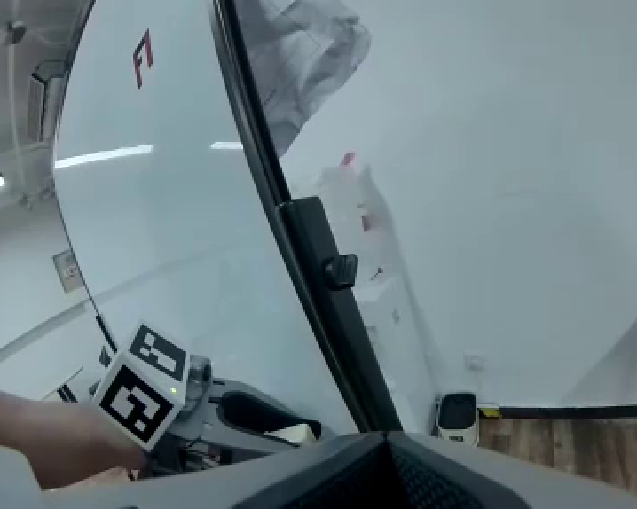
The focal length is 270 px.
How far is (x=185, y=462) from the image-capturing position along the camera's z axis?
20.7cm

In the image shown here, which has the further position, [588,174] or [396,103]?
[396,103]

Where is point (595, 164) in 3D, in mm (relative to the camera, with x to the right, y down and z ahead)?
(861, -352, 584)

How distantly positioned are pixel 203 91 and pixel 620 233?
1.147 metres

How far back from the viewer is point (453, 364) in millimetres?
1035

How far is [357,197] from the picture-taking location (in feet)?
3.517

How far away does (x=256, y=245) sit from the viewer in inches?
9.42

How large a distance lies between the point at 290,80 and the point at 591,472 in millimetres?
1480

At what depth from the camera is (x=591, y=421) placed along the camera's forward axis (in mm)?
650

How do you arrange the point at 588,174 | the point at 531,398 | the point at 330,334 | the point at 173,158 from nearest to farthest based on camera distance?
the point at 330,334 < the point at 173,158 < the point at 588,174 < the point at 531,398

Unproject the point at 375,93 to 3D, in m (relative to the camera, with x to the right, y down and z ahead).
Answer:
(0.190, -0.627, 0.971)

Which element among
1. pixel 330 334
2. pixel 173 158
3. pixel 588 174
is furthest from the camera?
pixel 588 174

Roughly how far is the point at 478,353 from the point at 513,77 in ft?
3.563

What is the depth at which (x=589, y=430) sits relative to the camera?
0.623 m

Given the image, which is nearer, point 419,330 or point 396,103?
point 396,103

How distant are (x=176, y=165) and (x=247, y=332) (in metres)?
0.194

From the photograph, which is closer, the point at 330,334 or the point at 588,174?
the point at 330,334

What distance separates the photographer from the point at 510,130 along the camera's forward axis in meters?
0.733

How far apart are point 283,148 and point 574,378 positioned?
132.8 centimetres

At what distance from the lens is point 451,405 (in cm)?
101.2

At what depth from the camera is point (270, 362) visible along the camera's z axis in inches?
11.44

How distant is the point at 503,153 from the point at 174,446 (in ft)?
3.507

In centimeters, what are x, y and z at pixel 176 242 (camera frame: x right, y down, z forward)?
(-17.4, -1.9, 32.8)
